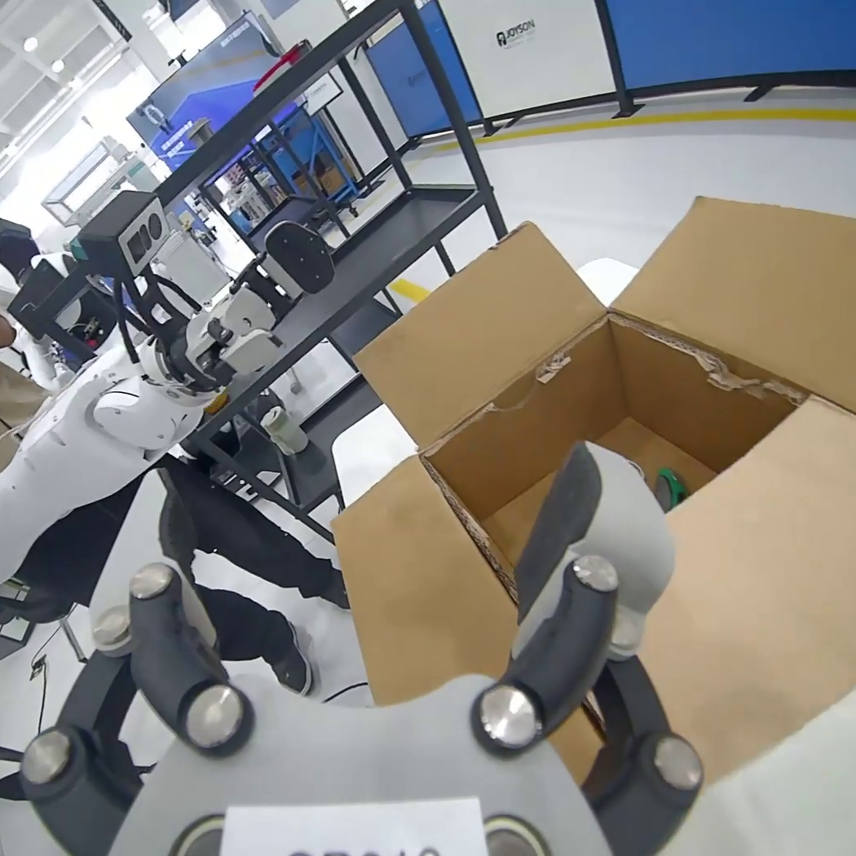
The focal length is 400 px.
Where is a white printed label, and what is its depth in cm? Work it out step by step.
Pixel: (412, 829)
Edge pixels: (224, 829), (483, 829)
Apparent span = 483 - 224 = 259 px
Physical span ≈ 3.6 cm
Distance from the camera = focal length · physical span / apparent span = 400 · 3.6 / 259 = 5.6 cm
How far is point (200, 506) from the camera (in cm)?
78.2
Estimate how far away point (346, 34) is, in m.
0.571
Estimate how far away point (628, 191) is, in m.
1.743
